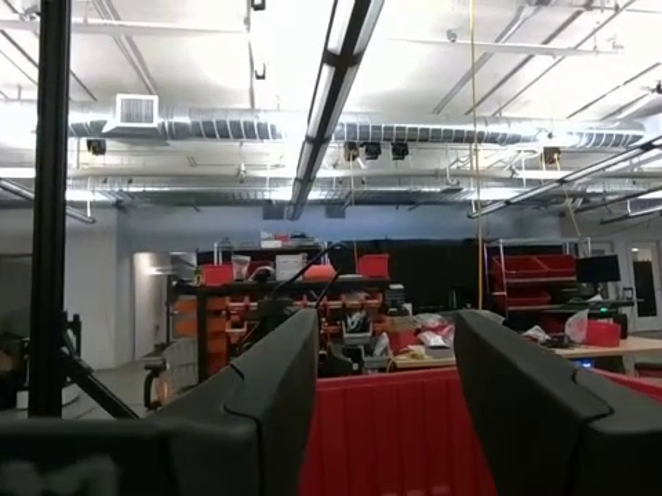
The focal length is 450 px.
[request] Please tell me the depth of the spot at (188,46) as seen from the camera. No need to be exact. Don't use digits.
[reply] Three hundred nine centimetres.
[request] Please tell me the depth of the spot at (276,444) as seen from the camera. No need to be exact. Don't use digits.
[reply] Seven centimetres.
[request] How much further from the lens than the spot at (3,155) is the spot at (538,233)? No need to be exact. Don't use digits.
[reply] One hundred forty-one centimetres.
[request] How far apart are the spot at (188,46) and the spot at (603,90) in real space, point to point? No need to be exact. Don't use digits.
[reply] Three hundred forty-seven centimetres.
